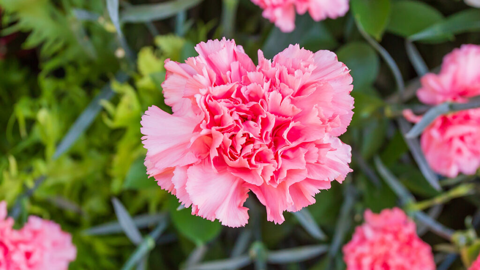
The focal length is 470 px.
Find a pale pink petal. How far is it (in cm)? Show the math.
Position in the image: (218, 195)
Edges: (188, 168), (247, 221)
Size in pixels = sqrt((247 - 188)^2 + (221 - 168)^2) = 79 px
Physical size ≈ 2.1 cm
Distance from the camera = focal length * physical size / size in pixels = 470 * 2.1 / 79 = 12.5 cm
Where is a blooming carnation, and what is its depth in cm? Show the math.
Position in the image: (249, 131)
Edges: (146, 153), (353, 106)
Size in pixels = sqrt((353 - 146)^2 + (153 - 106)^2) = 212 px
Physical size ≈ 5.7 cm
Distance from the camera = focal length * physical size / size in pixels = 470 * 5.7 / 212 = 12.6 cm
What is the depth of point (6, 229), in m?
0.187
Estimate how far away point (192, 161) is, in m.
0.124
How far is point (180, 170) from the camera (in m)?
0.125
